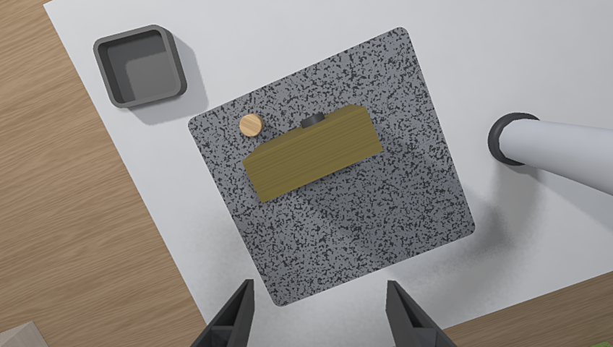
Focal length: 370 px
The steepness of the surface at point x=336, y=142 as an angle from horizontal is 0 deg.
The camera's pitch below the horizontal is 78 deg.
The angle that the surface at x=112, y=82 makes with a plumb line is 1 deg.
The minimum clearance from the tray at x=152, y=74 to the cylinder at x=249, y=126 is 108 mm.
